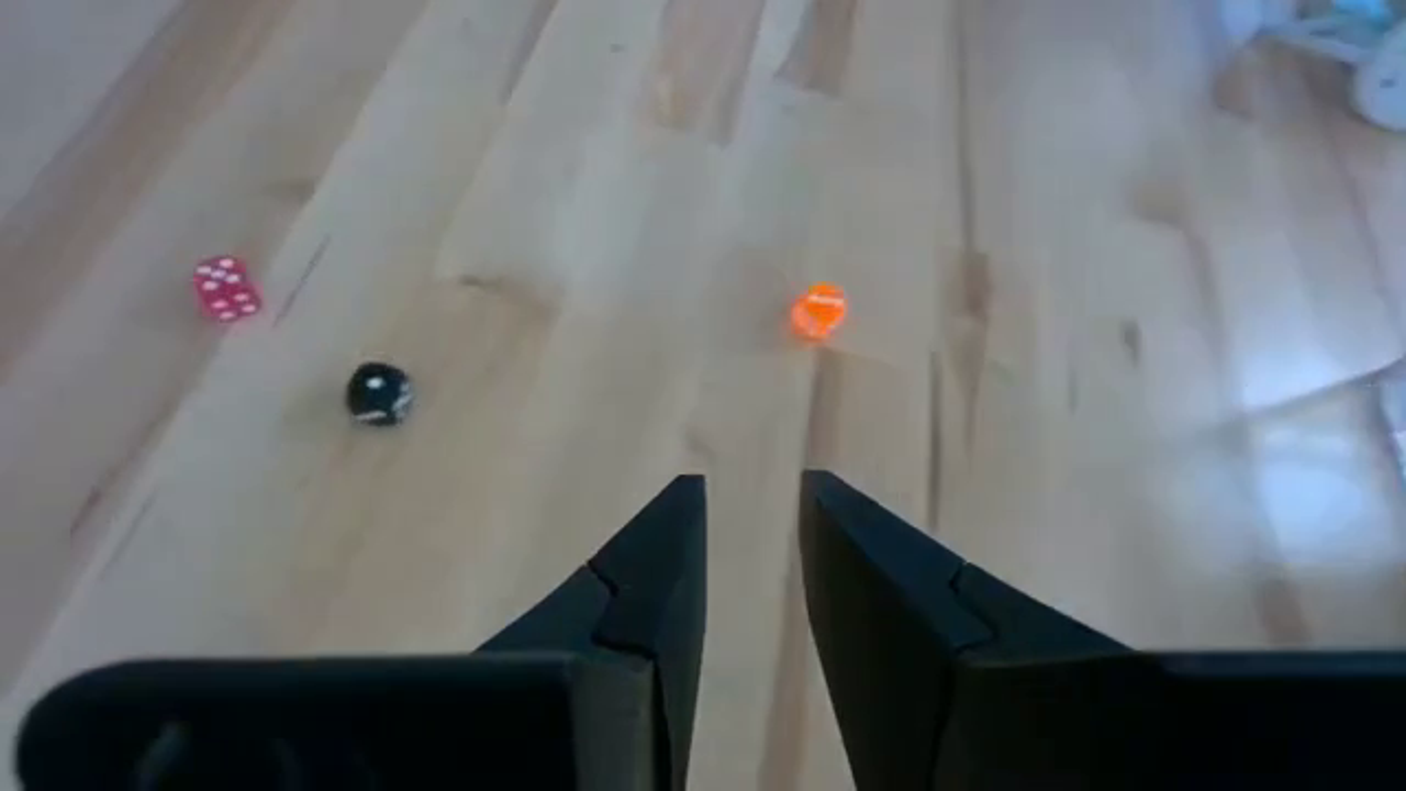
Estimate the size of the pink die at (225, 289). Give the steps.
True size ≈ 1.7 cm
Opposite edges: (212, 260), (238, 318)
Apparent size = √((238 − 212)² + (318 − 260)²) = 64 px
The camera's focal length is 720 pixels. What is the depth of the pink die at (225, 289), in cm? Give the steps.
Distance from the camera = focal length × true size / apparent size = 720 × 1.7 / 64 = 19.1 cm
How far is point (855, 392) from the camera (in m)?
0.24
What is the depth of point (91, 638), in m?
0.17
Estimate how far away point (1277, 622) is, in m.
0.24
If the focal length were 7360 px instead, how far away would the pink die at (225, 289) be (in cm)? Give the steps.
Distance from the camera = focal length × true size / apparent size = 7360 × 1.7 / 64 = 195.5 cm
